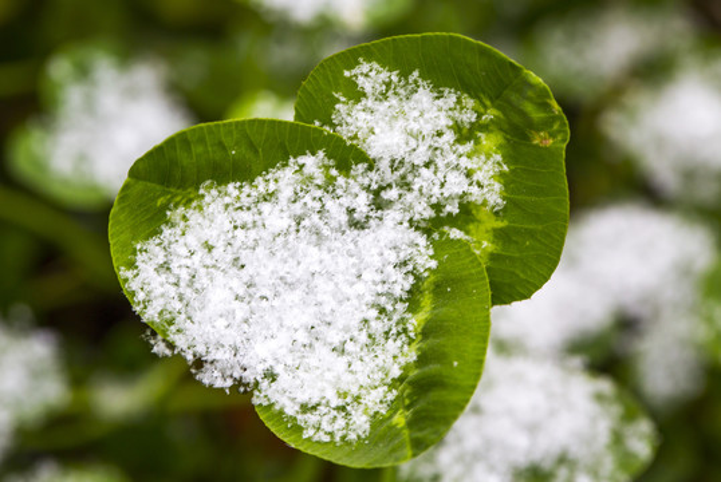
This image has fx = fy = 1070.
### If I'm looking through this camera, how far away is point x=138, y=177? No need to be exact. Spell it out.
Five centimetres

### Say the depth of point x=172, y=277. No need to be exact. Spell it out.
Five centimetres

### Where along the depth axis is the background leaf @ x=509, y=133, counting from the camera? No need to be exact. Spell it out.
Six centimetres

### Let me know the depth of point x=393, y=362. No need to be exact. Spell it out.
Five centimetres

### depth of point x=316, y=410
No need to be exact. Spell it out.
Five centimetres

